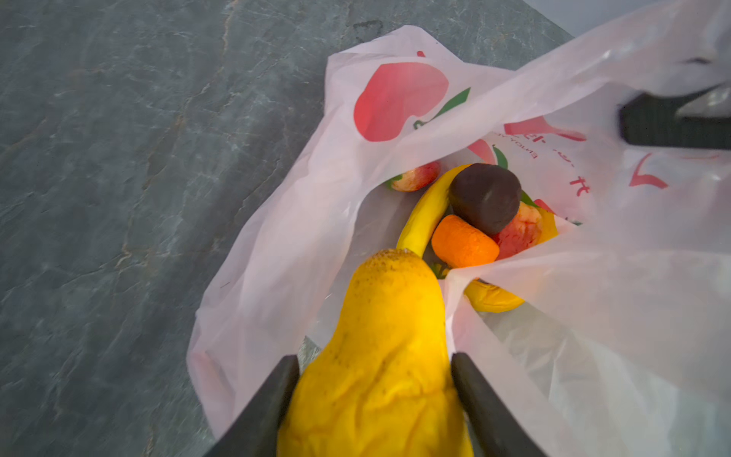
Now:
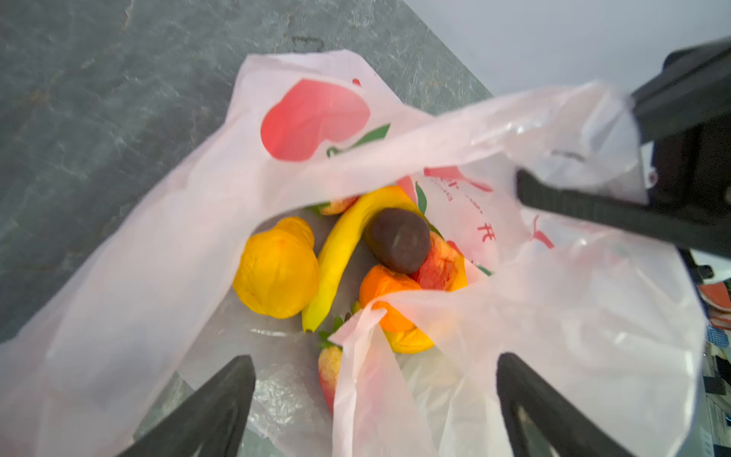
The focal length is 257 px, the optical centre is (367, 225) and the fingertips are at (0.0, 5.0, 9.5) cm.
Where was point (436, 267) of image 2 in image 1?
[516, 230]
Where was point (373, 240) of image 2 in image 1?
[461, 201]
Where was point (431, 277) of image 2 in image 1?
[513, 241]
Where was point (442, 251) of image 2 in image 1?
[522, 214]
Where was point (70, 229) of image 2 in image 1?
[213, 220]
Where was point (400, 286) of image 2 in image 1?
[488, 246]
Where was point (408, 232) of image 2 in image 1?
[500, 187]
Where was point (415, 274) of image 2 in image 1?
[497, 236]
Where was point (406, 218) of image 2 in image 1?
[499, 174]
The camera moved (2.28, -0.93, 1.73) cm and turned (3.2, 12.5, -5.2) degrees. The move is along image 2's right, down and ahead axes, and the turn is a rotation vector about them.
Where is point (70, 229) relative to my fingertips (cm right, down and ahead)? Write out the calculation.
In image 1: (213, 220)
Lens distortion: small
With the camera's turn undone = (213, 220) rotated by (-3.2, -12.5, 5.2) degrees = (125, 215)
Shift in x = 125 − 70 = 55 px
Pixels from centre = 125 − 367 = -242 px
Depth = (focal length × move right − pixels from centre × move ahead) / shift = (257 × 2.28 − (-242) × 1.73) / 55 = (585.96 − (-418.66)) / 55 = 1004.62 / 55 = 18.3 cm
Right of the camera ≈ -21.3 cm
Down from the camera ≈ 0.3 cm
From the fingertips = (right, down, depth) − fingertips = (-21.3, 0.3, 18.3) − (0.0, 5.0, 9.5) = (-21.3, -4.7, 8.8) cm
If I closed now, would that point be between the fingertips? no
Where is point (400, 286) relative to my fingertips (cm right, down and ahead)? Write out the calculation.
In image 1: (488, 246)
Lens distortion: small
With the camera's turn undone = (488, 246) rotated by (-3.2, -12.5, 5.2) degrees = (423, 266)
Shift in x = 423 − 400 = 23 px
Pixels from centre = 423 − 367 = 56 px
Depth = (focal length × move right − pixels from centre × move ahead) / shift = (257 × 2.28 − 56 × 1.73) / 23 = (585.96 − 96.88) / 23 = 489.08 / 23 = 21.3 cm
Right of the camera ≈ 2.7 cm
Down from the camera ≈ 4.8 cm
From the fingertips = (right, down, depth) − fingertips = (2.7, 4.8, 21.3) − (0.0, 5.0, 9.5) = (2.7, -0.2, 11.8) cm
If I closed now, would that point be between the fingertips? no
